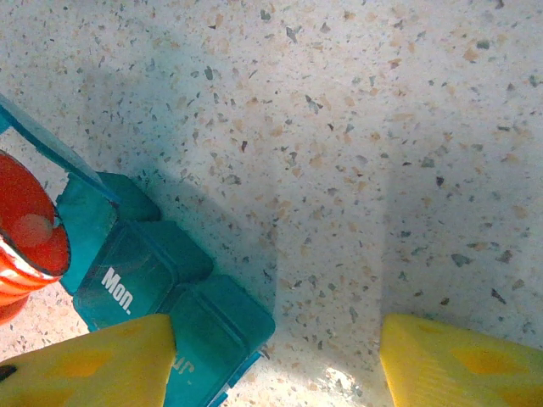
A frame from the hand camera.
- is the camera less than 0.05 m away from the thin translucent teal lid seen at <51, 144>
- no
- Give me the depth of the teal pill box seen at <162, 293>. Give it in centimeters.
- 9.7 cm
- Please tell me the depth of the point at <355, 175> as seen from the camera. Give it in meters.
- 0.096 m
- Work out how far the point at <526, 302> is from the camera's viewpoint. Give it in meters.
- 0.080 m
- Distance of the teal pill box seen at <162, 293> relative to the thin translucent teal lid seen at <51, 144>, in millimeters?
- 56 mm
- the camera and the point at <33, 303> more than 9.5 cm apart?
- yes
